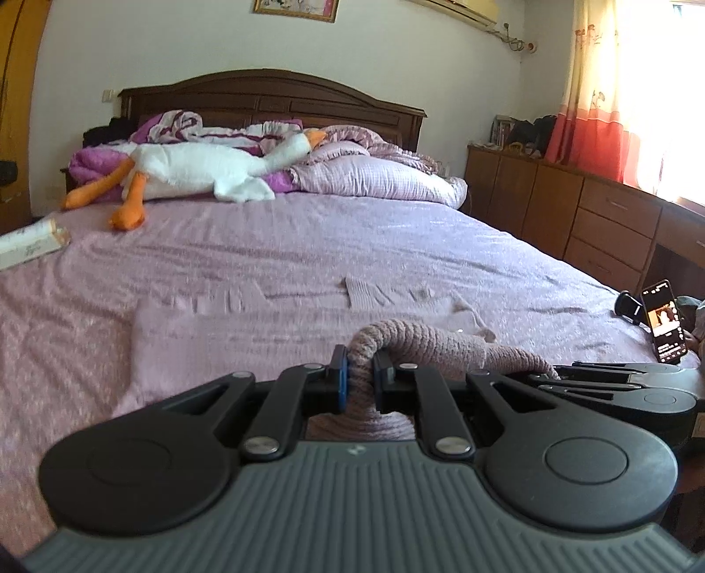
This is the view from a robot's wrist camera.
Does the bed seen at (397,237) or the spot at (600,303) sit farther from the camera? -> Between the bed seen at (397,237) and the spot at (600,303), the one lying at greater depth is the bed seen at (397,237).
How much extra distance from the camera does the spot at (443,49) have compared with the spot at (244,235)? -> From the viewpoint, the spot at (443,49) is farther than the spot at (244,235) by approximately 1.33 m.
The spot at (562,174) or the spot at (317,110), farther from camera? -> Checking the spot at (562,174) against the spot at (317,110), the farther from the camera turns out to be the spot at (317,110).
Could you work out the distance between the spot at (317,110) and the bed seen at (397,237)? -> Going straight from the spot at (317,110) to the bed seen at (397,237) covers 1.53 m.
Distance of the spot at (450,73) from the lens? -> Along the camera's viewing axis, the spot at (450,73) is 2.14 m out.
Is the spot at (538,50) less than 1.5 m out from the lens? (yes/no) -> No
